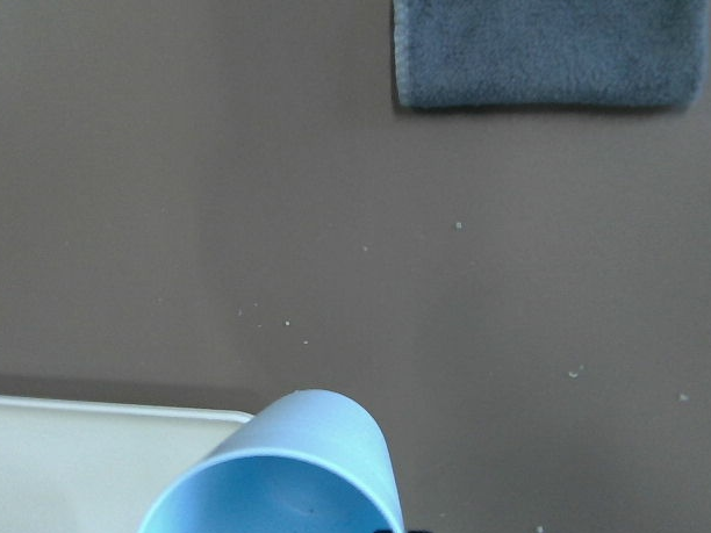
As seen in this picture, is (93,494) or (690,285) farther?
(93,494)

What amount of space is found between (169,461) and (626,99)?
278 millimetres

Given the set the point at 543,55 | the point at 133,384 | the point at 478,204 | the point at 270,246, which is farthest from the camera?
the point at 133,384

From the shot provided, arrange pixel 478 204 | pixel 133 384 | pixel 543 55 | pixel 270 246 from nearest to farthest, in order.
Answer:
pixel 543 55 < pixel 478 204 < pixel 270 246 < pixel 133 384

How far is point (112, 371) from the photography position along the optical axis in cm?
28.8

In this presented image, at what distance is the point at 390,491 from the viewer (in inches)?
8.02

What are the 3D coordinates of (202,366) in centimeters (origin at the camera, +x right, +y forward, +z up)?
(-7.9, 27.7, -5.1)

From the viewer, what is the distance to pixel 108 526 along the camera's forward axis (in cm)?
29.7

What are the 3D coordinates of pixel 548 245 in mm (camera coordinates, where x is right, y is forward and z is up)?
(85, 237, 9)

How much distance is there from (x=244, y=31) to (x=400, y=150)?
93mm

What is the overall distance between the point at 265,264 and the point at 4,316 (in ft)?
0.52

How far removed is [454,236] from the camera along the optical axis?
0.803 feet

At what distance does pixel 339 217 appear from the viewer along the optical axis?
0.834 feet

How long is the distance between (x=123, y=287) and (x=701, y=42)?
28.4 centimetres

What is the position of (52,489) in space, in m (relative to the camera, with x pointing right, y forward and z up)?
(-0.171, 0.302, -0.126)

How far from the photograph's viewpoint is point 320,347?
26.3 cm

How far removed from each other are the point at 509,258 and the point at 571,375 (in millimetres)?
60

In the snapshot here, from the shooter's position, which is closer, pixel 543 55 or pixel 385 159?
pixel 543 55

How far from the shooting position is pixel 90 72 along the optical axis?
0.893 feet

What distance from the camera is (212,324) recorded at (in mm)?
273

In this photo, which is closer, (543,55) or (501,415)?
(543,55)

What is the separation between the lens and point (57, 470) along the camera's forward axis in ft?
0.98

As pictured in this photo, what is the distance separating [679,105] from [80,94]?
280mm
